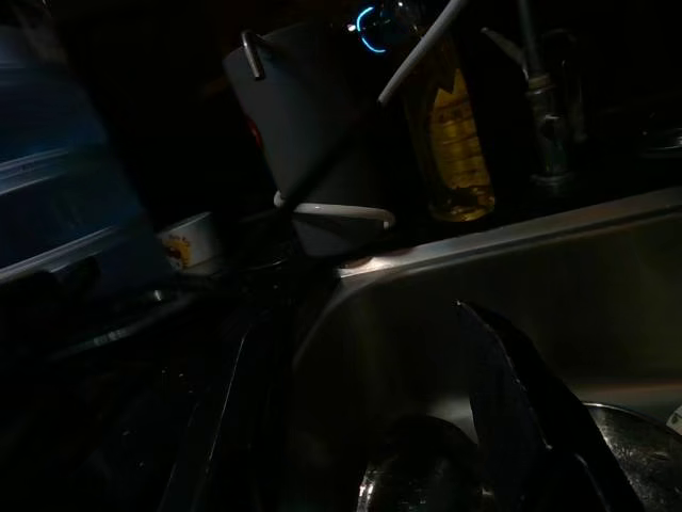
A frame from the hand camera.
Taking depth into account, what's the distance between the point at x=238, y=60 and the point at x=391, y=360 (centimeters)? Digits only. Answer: 34.5
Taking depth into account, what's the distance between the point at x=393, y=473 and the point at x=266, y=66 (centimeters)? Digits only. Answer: 38.0
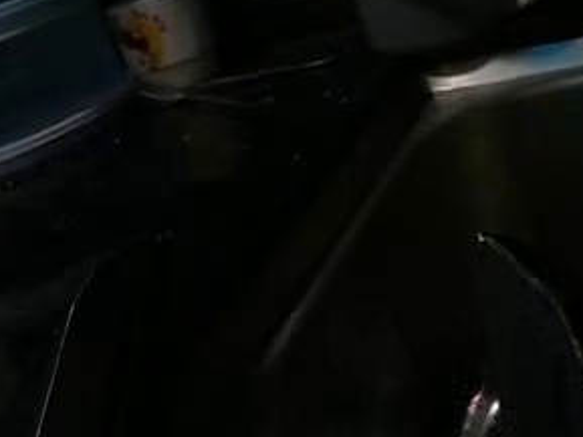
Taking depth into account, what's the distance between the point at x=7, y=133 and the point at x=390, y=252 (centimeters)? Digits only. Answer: 33.0
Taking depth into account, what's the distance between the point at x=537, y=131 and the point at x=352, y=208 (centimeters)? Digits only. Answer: 14.3
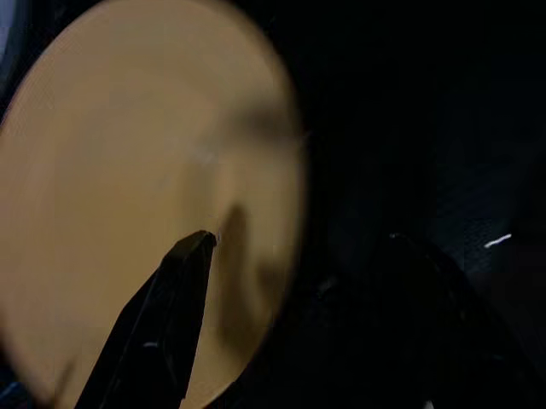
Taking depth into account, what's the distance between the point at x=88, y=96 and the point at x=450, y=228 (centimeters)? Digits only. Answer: 20.7
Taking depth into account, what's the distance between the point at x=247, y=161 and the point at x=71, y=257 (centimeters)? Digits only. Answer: 13.1
